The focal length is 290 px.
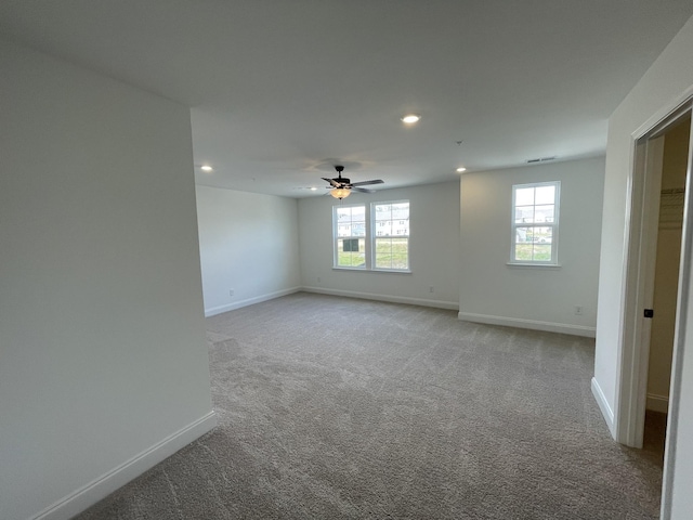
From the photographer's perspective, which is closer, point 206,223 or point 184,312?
point 184,312

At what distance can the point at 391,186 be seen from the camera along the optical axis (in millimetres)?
5961

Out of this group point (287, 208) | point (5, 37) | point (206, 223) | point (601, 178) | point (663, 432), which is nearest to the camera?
point (5, 37)

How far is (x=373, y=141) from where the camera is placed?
300 centimetres

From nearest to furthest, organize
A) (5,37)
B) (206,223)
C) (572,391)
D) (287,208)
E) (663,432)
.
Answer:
(5,37) → (663,432) → (572,391) → (206,223) → (287,208)

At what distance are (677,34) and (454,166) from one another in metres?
2.83

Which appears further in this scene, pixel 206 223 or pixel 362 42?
pixel 206 223

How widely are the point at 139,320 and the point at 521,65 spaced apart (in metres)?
2.80

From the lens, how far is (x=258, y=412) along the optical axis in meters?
2.53

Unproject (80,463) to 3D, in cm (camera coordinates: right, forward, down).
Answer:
(-152, 165, 116)

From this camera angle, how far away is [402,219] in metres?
6.21

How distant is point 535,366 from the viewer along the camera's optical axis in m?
3.26

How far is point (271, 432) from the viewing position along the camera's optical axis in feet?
7.41

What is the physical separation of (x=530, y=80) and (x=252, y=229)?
5.69 meters

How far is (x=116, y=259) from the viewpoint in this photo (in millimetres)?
1777

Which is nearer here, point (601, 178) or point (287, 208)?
point (601, 178)

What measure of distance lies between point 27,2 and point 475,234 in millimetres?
5020

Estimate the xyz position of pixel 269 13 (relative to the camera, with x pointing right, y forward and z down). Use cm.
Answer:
(-33, 122, -104)

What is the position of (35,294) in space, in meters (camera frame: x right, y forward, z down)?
(-1.59, 1.48, 0.17)

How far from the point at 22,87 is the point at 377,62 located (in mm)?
1779

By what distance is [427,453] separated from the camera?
2.01m

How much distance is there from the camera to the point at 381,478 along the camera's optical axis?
182 centimetres

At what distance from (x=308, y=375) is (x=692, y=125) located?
3.26 m
